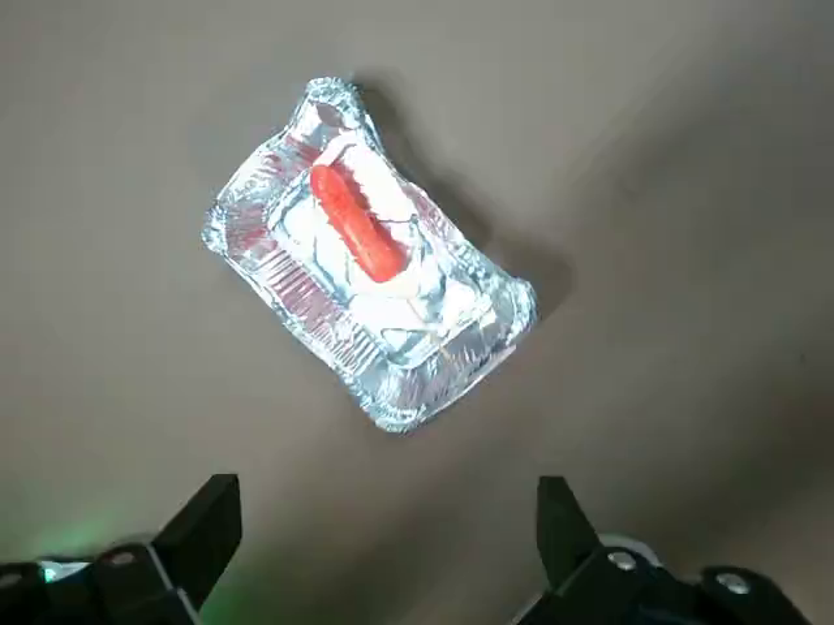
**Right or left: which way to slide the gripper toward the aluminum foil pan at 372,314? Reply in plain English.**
Horizontally, the aluminum foil pan at 372,314 is offset from the gripper to the left.

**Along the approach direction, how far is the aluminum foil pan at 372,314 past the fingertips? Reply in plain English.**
In the gripper's forward direction, the gap from the tips to the aluminum foil pan at 372,314 measures 259 mm.

